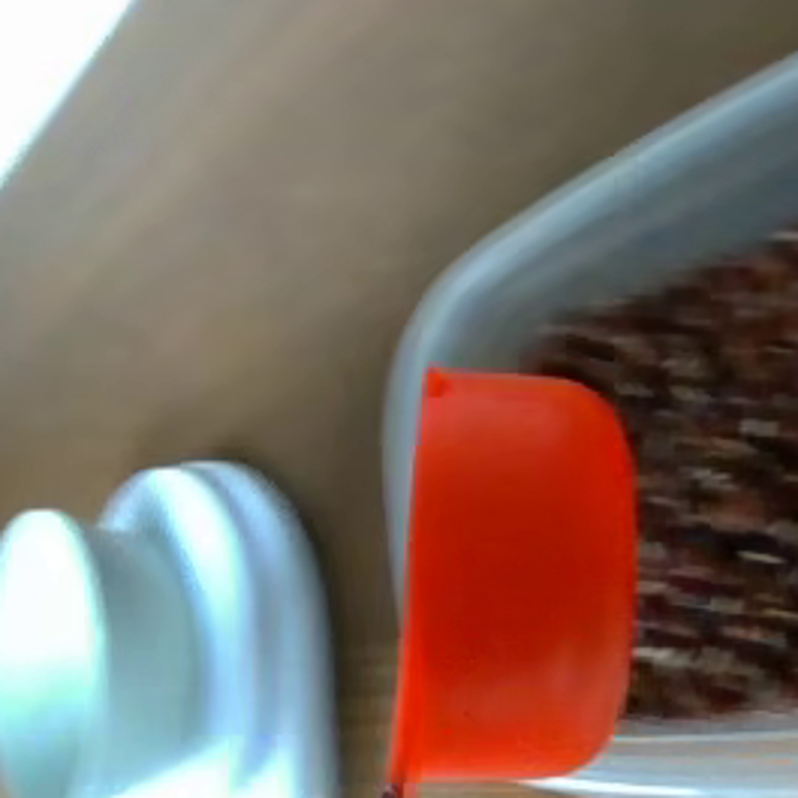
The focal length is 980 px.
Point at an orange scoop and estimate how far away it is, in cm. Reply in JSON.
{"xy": [519, 627], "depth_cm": 9.7}
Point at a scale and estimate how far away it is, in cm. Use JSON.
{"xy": [152, 645], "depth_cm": 34.4}
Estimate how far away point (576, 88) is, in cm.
29.3
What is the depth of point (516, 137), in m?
0.311
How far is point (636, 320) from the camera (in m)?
0.207
